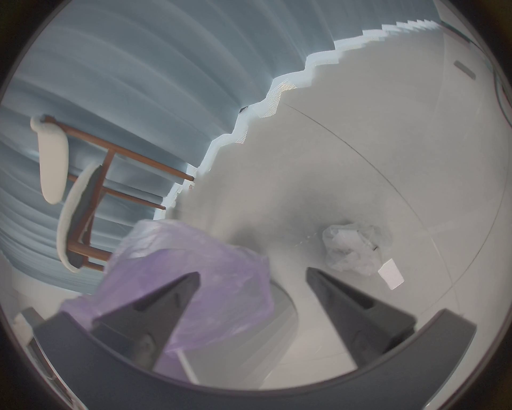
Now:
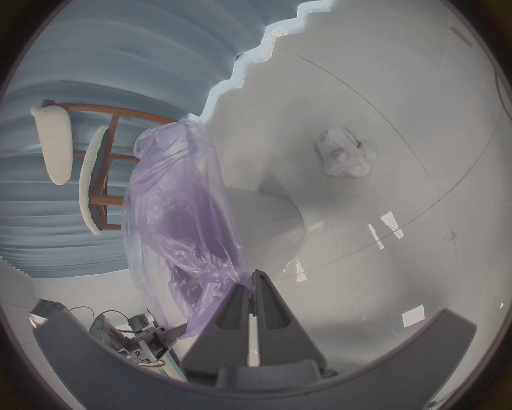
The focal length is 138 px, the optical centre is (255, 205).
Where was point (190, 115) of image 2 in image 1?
[188, 166]
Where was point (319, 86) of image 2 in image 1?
[326, 152]
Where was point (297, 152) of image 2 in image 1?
[297, 233]
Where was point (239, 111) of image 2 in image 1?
[236, 171]
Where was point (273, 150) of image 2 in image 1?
[270, 226]
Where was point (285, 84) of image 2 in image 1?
[288, 147]
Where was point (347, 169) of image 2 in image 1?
[355, 267]
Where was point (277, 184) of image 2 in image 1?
[271, 268]
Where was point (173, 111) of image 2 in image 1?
[170, 159]
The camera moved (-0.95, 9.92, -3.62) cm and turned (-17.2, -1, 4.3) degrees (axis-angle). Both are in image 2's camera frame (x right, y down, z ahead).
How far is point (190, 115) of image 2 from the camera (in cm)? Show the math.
Match in image 1: (188, 166)
Lens distortion: too large to triangulate
Estimated depth ≈ 61.6 cm
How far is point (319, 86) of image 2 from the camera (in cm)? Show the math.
Match in image 1: (326, 152)
Lens distortion: too large to triangulate
Estimated depth ≈ 27.3 cm
